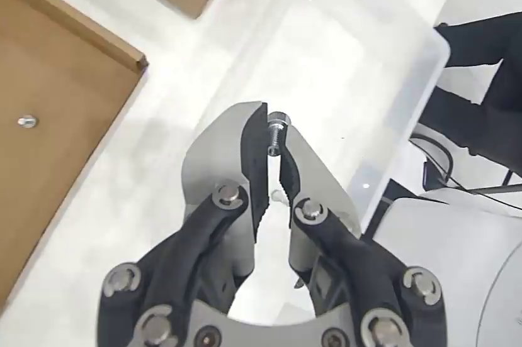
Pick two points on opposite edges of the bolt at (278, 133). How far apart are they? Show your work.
Physical size ≈ 1.9 cm
Edges: (278, 155), (279, 112)
Size in the image = √((279 - 278)² + (155 - 112)²) = 43 px
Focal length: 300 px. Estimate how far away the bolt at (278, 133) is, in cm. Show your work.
Depth = focal length × physical size / size in the image = 300 × 1.9 / 43 = 13.3 cm
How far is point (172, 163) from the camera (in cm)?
33.2
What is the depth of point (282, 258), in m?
0.389
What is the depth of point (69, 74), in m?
0.288
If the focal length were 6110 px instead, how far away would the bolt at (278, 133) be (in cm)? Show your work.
Depth = focal length × physical size / size in the image = 6110 × 1.9 / 43 = 270.0 cm
